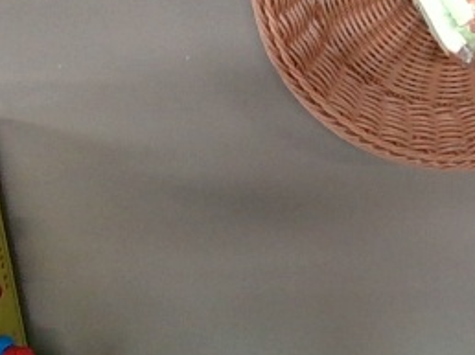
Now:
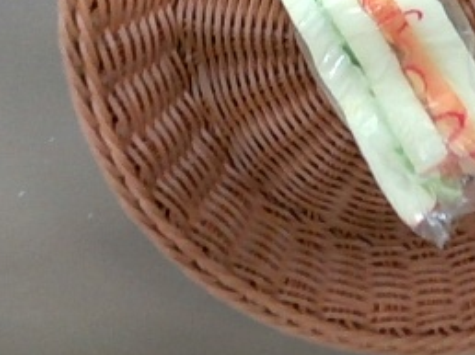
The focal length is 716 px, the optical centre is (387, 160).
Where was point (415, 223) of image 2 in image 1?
[456, 51]
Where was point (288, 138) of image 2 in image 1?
[365, 30]
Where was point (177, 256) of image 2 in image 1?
[299, 92]
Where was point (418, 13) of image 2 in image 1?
out of view
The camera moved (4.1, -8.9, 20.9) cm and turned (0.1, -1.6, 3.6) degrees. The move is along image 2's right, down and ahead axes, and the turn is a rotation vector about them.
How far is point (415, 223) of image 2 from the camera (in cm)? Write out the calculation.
Same point in image 1: (456, 51)
Lens distortion: small
Without the rotation = (456, 51) rotated by (-0.1, 1.6, -3.6) degrees = (469, 47)
Disparity in y = 47 - 223 = -176 px
Pixels from centre = 47 - 160 = -113 px
Depth = (focal length * move down - pixels from centre * move ahead) / disparity = (716 * (-8.9) - (-113) * 20.9) / (-176) = (-6372.4 - (-2361.7)) / (-176) = -4010.7 / (-176) = 22.8 cm
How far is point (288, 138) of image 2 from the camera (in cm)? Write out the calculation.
Same point in image 1: (365, 30)
Lens distortion: small
Without the rotation = (365, 30) rotated by (-0.1, 1.6, -3.6) degrees = (377, 32)
Disparity in y = 32 - 138 = -106 px
Pixels from centre = 32 - 160 = -128 px
Depth = (focal length * move down - pixels from centre * move ahead) / disparity = (716 * (-8.9) - (-128) * 20.9) / (-106) = (-6372.4 - (-2675.2)) / (-106) = -3697.2 / (-106) = 34.9 cm
